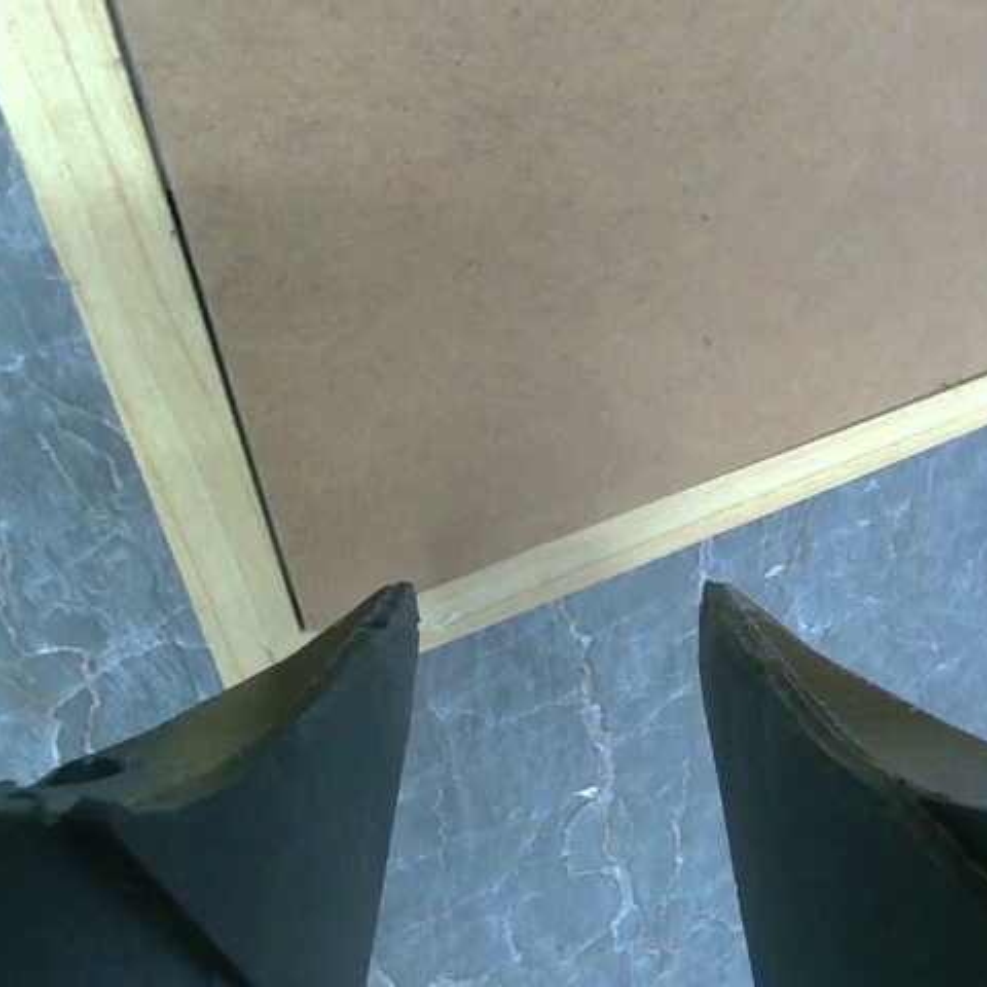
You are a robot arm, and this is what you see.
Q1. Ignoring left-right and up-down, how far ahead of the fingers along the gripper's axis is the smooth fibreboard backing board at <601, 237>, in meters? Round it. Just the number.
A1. 0.06

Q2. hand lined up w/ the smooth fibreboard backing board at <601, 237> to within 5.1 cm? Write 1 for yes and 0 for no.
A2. 1

